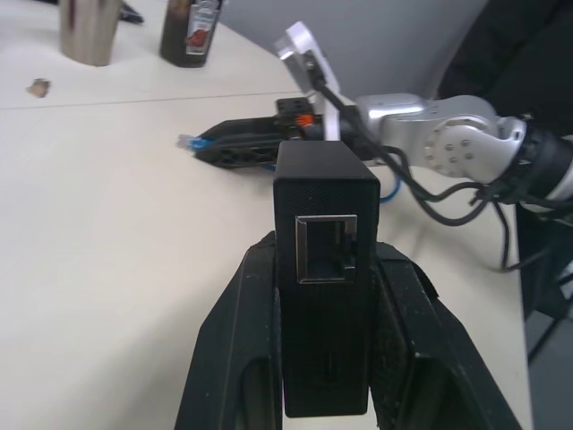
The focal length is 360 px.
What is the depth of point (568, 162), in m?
0.266
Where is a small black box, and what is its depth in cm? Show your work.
Pixel: (327, 193)
Endpoints: (277, 279), (372, 279)
Size in the image = 372 - 277 = 95 px
True size ≈ 1.9 cm
Depth = focal length · true size / size in the image = 360 · 1.9 / 95 = 7.2 cm
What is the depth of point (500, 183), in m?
0.281
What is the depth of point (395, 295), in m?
0.069
